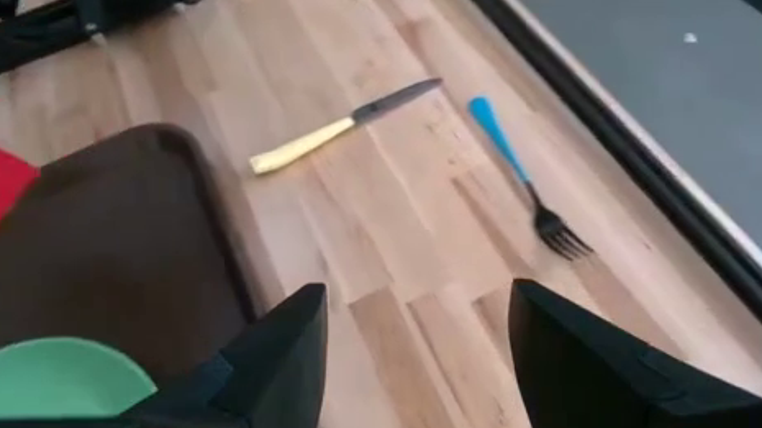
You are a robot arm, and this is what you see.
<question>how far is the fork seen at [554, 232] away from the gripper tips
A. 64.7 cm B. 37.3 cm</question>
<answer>B</answer>
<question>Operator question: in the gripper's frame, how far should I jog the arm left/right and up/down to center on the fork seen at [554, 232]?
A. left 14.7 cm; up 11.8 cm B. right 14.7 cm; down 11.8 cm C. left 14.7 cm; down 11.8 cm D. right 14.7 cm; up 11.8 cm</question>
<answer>B</answer>
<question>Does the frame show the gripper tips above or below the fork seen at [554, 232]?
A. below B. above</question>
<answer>A</answer>
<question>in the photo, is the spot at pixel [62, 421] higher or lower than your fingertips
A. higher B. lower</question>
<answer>B</answer>
